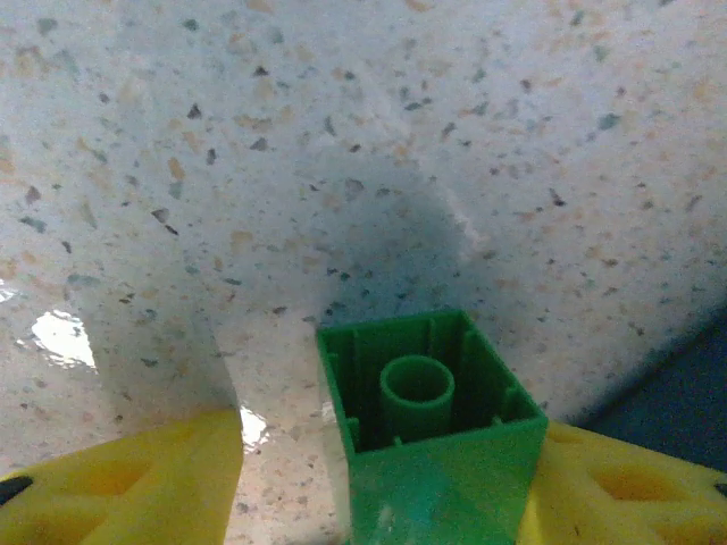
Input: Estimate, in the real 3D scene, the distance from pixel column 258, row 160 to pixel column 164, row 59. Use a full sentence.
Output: The distance from pixel column 258, row 160 to pixel column 164, row 59 is 0.02 metres.
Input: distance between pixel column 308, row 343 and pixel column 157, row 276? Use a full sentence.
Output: distance from pixel column 308, row 343 to pixel column 157, row 276 is roughly 0.03 metres
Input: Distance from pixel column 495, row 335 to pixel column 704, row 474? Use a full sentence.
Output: Pixel column 495, row 335 lies at a distance from pixel column 704, row 474 of about 0.04 metres.
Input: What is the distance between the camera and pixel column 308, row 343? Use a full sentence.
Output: The depth at pixel column 308, row 343 is 0.09 metres.
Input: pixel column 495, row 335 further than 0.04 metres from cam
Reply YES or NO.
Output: YES
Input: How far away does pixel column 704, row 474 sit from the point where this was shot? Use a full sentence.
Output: Pixel column 704, row 474 lies at roughly 0.06 metres from the camera.
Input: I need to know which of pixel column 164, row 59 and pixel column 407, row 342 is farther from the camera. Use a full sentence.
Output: From the camera's viewpoint, the farther of pixel column 164, row 59 and pixel column 407, row 342 is pixel column 407, row 342.
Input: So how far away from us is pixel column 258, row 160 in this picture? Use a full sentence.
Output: The z-distance from the camera to pixel column 258, row 160 is 0.07 metres.
